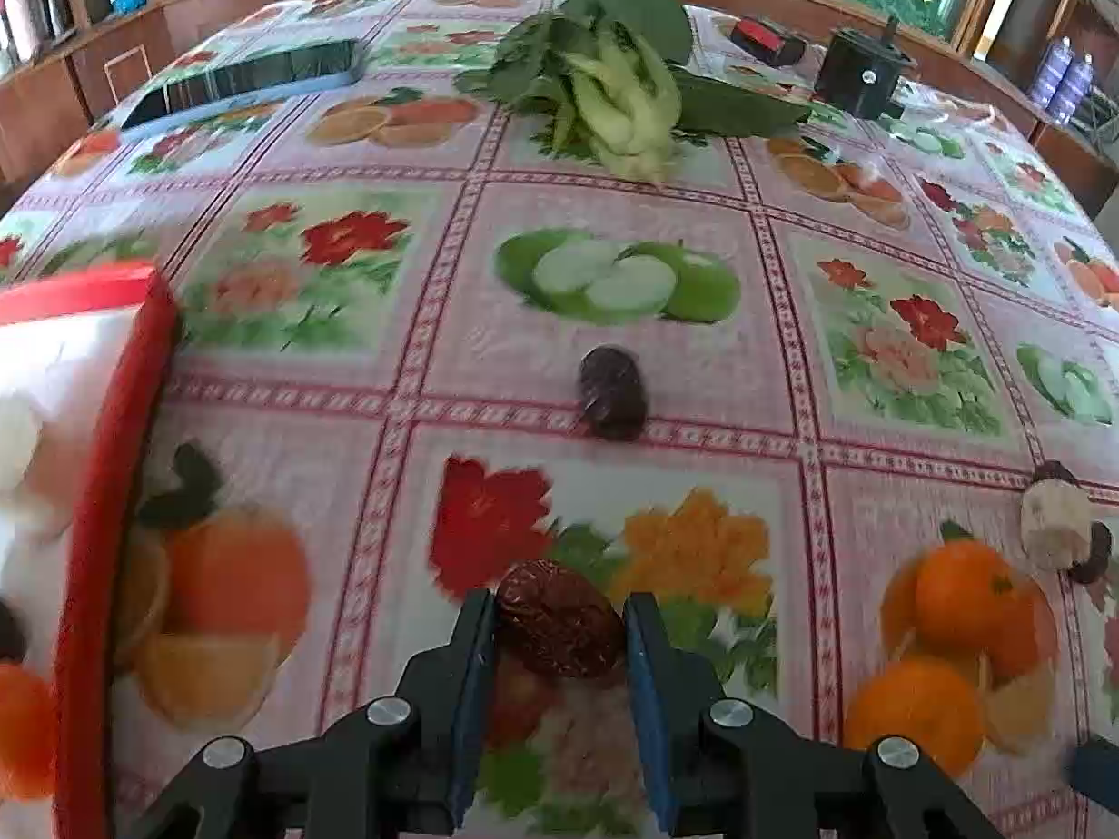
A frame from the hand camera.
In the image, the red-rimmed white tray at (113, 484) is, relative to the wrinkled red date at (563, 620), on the left.
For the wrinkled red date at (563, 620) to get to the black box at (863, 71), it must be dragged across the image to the right.
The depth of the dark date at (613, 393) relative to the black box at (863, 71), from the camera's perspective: closer.
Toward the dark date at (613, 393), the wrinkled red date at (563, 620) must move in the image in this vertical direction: up.
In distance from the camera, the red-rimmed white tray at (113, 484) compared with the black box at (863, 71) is closer.
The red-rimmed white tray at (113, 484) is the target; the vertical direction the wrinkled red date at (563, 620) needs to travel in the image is up.
